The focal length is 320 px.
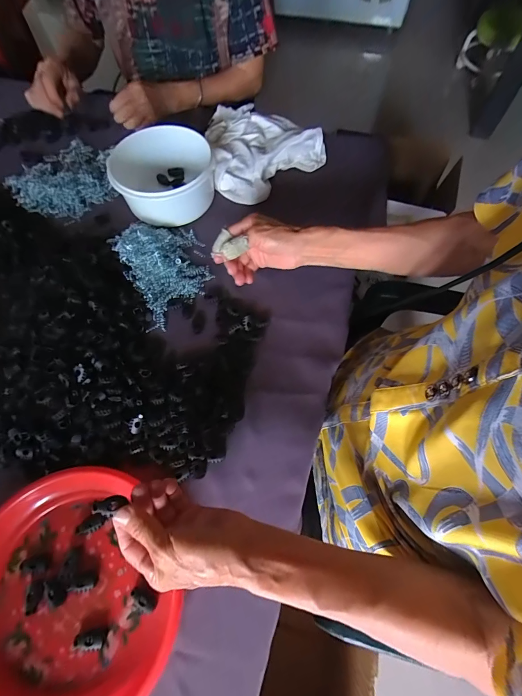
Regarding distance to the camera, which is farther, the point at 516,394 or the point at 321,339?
the point at 321,339

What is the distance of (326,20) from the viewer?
1876mm

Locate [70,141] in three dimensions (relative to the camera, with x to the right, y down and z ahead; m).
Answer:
(-0.374, -0.405, 0.638)

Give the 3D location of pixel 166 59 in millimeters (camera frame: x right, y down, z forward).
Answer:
(-201, -611, 687)

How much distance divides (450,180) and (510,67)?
64.5 centimetres

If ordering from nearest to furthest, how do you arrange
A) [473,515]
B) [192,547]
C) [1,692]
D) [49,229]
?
[473,515] → [192,547] → [1,692] → [49,229]

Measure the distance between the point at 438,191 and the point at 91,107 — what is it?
3.184 feet

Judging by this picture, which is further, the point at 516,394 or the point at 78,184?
the point at 78,184

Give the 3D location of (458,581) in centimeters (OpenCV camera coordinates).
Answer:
(16.7, 19.7, 27.4)

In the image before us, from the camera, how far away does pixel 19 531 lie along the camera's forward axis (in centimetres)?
35.9

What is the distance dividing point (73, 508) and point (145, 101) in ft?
2.289

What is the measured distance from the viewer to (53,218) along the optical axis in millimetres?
564

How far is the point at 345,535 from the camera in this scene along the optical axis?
37.9 centimetres

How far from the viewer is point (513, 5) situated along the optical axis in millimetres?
1419

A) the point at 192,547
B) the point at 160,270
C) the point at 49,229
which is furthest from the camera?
the point at 49,229

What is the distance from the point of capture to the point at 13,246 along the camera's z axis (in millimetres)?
524

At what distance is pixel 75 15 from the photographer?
2.190 ft

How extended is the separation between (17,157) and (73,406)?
21.89 inches

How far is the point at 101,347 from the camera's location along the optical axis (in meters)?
0.409

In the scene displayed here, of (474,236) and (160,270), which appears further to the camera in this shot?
(160,270)

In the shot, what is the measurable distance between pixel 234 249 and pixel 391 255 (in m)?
0.203

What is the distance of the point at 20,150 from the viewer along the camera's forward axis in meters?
0.619

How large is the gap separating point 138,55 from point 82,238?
0.457 meters
